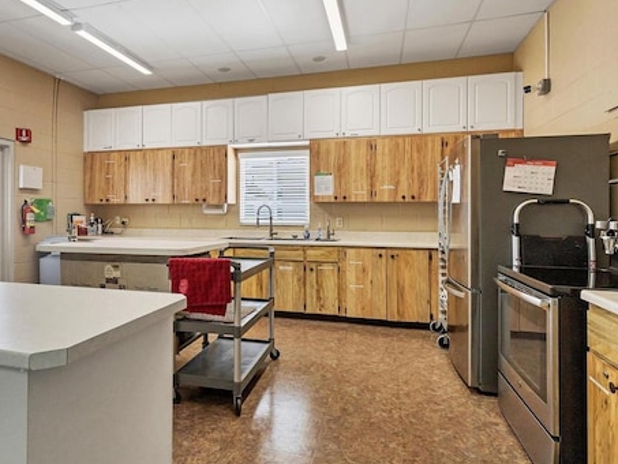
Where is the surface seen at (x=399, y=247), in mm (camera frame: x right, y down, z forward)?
(974, 165, 4422)

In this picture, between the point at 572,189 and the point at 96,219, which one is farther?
the point at 96,219

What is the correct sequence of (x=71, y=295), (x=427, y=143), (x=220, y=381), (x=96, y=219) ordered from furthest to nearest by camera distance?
1. (x=96, y=219)
2. (x=427, y=143)
3. (x=220, y=381)
4. (x=71, y=295)

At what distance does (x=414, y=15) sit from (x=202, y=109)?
2.86m

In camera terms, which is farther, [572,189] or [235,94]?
[235,94]

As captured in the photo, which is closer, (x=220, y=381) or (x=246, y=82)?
(x=220, y=381)

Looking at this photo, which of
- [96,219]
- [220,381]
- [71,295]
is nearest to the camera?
[71,295]

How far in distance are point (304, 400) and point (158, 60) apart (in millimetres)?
4063

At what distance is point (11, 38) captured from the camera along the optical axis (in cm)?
375

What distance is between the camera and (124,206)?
5753mm

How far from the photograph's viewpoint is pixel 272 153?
538cm

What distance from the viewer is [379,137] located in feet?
15.4

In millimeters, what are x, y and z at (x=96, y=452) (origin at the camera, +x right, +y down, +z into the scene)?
(-515, 530, 920)

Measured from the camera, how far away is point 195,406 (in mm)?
2576

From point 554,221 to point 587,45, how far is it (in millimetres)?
1466

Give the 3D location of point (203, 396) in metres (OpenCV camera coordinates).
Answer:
(-0.74, 1.14, 2.72)

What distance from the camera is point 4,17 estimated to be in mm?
3324

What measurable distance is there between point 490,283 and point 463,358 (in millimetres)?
646

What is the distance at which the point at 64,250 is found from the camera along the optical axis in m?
3.03

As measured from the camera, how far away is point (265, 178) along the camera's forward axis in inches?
214

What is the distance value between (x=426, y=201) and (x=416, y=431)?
283 centimetres

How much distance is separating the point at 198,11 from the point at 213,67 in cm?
137

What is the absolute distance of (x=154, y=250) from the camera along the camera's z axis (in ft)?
9.19
